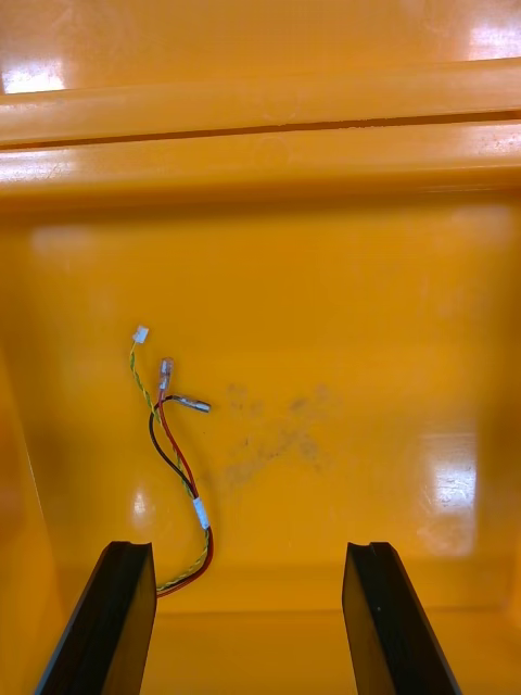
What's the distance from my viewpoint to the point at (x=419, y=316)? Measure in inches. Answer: 8.9 in
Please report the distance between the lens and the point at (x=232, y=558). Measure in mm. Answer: 277 mm
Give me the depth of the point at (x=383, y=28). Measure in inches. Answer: 7.3 in
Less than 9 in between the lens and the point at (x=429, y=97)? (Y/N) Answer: Y
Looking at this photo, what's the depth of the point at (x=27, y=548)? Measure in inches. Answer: 10.2 in
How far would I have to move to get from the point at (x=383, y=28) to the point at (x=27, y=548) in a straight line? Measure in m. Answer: 0.334 m
